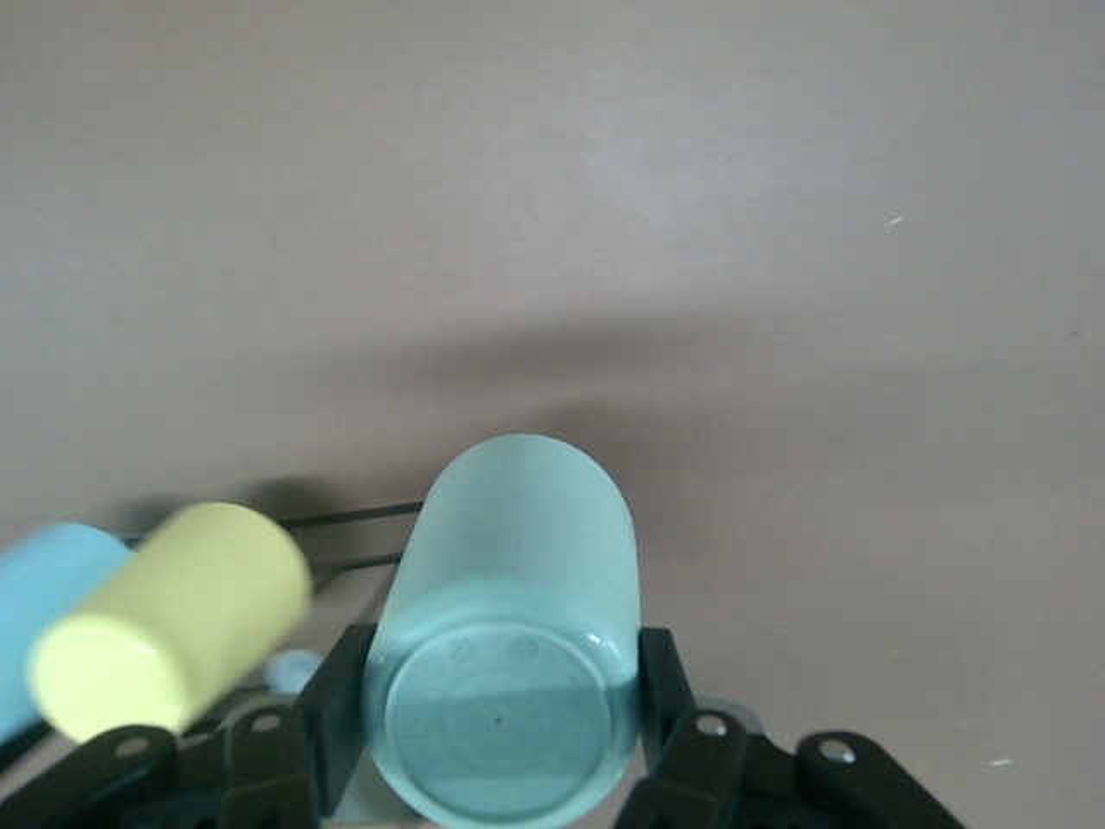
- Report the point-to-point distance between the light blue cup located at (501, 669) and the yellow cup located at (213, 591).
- 18.8cm
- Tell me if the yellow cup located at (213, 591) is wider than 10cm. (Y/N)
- N
